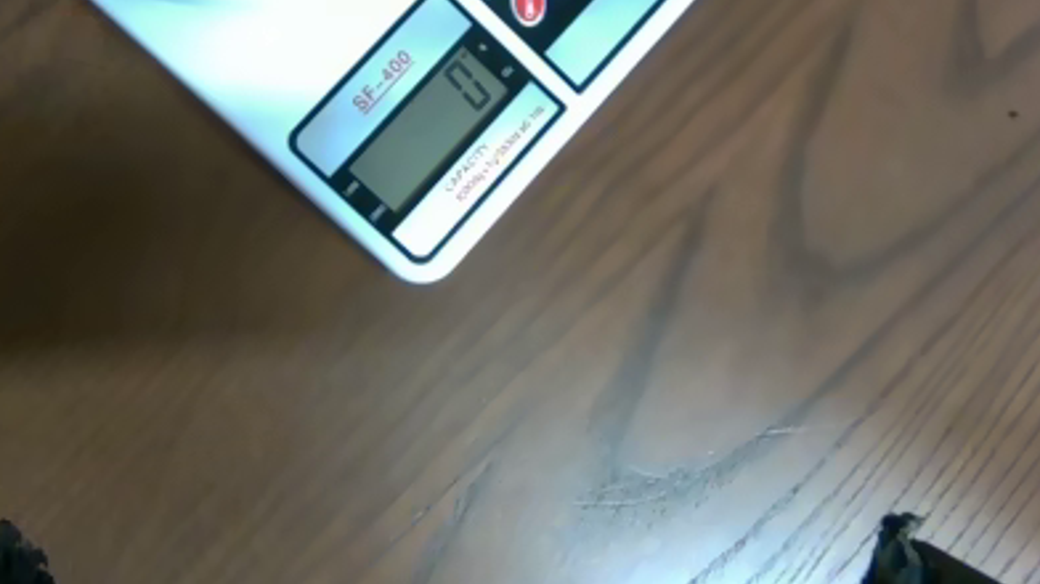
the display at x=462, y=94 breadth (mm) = 20
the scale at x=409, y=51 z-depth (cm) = 26
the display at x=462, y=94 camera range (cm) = 26
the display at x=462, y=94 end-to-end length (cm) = 5
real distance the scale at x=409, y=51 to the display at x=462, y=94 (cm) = 2
